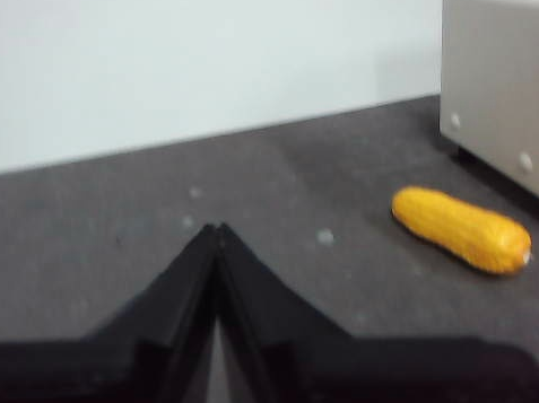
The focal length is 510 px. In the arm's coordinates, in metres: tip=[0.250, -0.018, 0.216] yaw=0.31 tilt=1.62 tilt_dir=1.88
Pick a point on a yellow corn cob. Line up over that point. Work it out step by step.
Yellow corn cob: pixel (486, 238)
Spot straight below the gripper: below the image
Error right in the image: about 0.190 m
Error up in the image: about 0.247 m
Image right, in the arm's axes = (cos(yaw), sin(yaw)) = (cos(0.31), sin(0.31)) = (0.952, 0.305)
Image up, in the arm's axes = (-sin(yaw), cos(yaw)) = (-0.305, 0.952)
Move = error right * image right + error up * image up = 0.190 * (0.952, 0.305) + 0.247 * (-0.305, 0.952) = (0.106, 0.293) m
New position = tip + move = (0.250, -0.018) + (0.106, 0.293) = (0.356, 0.275) m
Distance to move = sqrt(0.106^2 + 0.293^2) = 0.312 m
Lined up already (within 0.02 m)? 0.312 >= 0.02, so no
